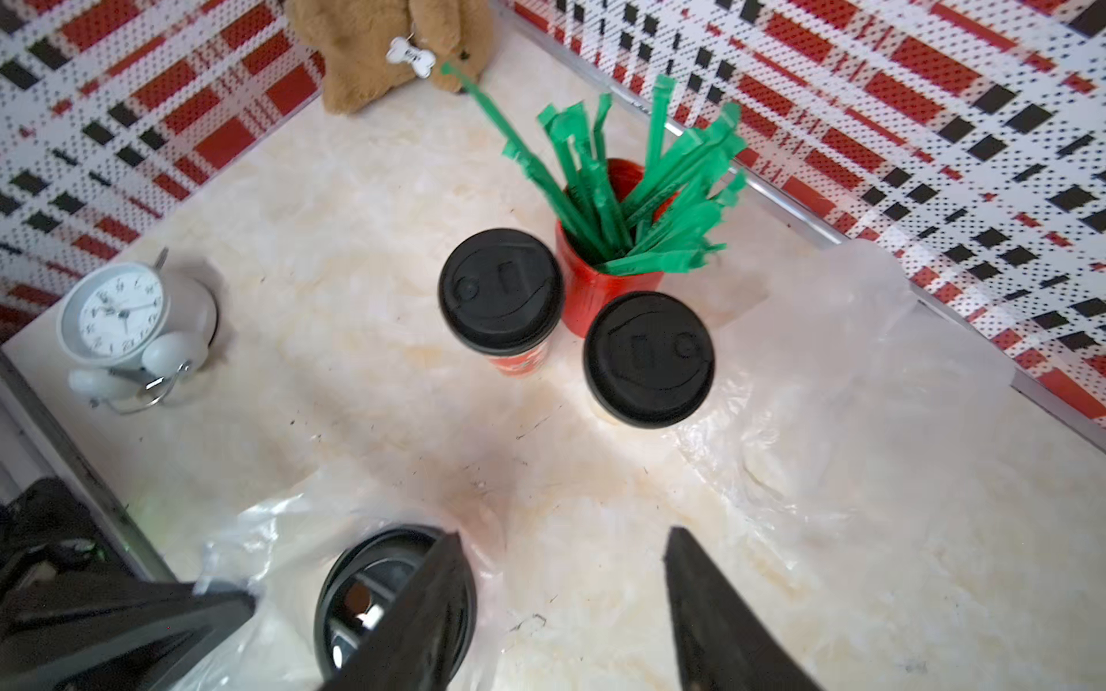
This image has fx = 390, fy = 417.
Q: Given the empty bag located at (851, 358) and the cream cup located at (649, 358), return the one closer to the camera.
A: the cream cup
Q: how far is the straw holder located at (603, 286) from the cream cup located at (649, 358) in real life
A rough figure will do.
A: 77 mm
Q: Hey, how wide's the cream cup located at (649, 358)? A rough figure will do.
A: 86 mm
